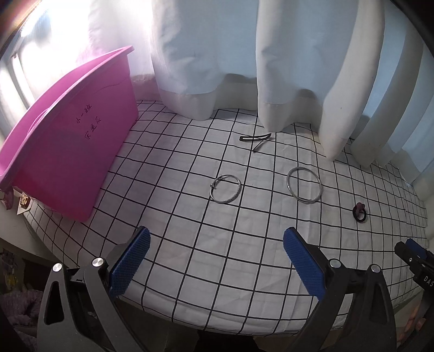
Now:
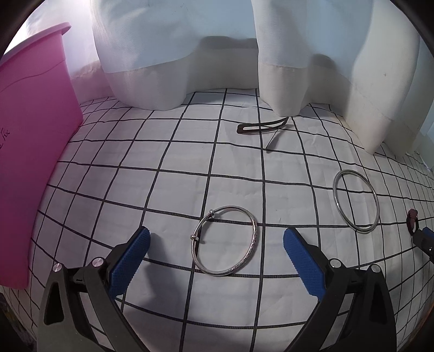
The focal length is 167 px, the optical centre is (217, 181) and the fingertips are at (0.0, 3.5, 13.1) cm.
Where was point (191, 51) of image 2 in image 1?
[218, 85]
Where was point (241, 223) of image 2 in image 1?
[233, 183]
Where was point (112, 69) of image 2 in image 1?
[166, 89]
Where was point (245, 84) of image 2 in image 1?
[250, 108]
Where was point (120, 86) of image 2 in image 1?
[171, 100]
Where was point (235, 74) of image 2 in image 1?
[244, 101]
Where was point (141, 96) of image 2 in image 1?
[186, 111]
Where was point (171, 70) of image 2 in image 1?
[205, 98]
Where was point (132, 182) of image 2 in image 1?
[181, 160]
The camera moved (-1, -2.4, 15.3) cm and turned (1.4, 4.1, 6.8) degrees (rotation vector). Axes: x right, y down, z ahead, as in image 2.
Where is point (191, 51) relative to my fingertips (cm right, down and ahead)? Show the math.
In image 1: (218, 85)
Lens distortion: too large to triangulate
Depth by eye ≈ 17.5 cm
Right of the camera ≈ -3.5 cm
Down from the camera ≈ -17.7 cm
Offset = (right, down, depth) - fingertips = (-3.5, -17.7, 17.5) - (0.0, 3.5, 13.1) = (-3.5, -21.2, 4.4) cm
Would closing now pinch that exact spot? no
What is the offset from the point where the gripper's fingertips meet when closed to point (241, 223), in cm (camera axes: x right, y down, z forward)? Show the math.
In image 1: (233, 183)
Lens distortion: small
With the camera's turn undone = (233, 183) rotated by (-1.4, -4.1, -6.8) degrees = (221, 186)
Disparity in y = 186 - 223 = -37 px
Pixels from centre = 186 - 181 = 5 px
Depth = (focal length × move down - pixels from centre × move ahead) / disparity = (167 × (-2.4) - 5 × 15.3) / (-37) = (-400.8 - 76.5) / (-37) = -477.3 / (-37) = 12.9 cm
Right of the camera ≈ 2.0 cm
Down from the camera ≈ 3.4 cm
Offset = (right, down, depth) - fingertips = (2.0, 3.4, 12.9) - (0.0, 3.5, 13.1) = (2.0, -0.1, -0.2) cm
Would closing now pinch that exact spot? yes
